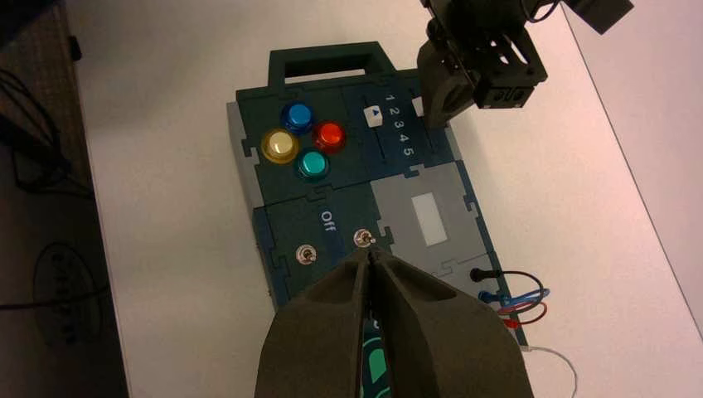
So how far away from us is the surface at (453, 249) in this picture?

The camera is 34.4 cm from the surface at (453, 249).

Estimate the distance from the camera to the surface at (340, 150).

The surface at (340, 150) sits about 33.2 cm away.

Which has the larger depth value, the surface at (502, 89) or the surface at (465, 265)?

It's the surface at (465, 265).

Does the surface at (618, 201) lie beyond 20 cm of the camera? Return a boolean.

true

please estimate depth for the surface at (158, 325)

33.4 cm or so.

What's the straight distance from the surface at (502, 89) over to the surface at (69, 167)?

Straight line: 70.0 cm.

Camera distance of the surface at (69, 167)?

The camera is 61.2 cm from the surface at (69, 167).

